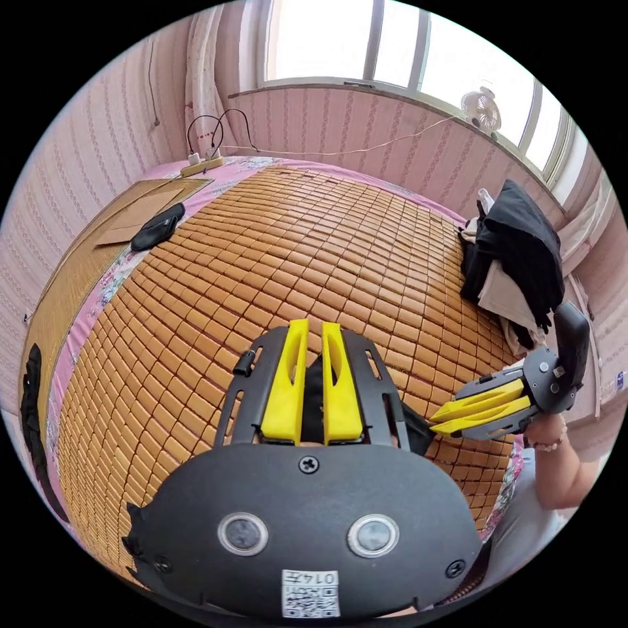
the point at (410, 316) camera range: 10.2 inches
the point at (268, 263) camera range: 11.4 inches
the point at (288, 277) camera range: 11.0 inches
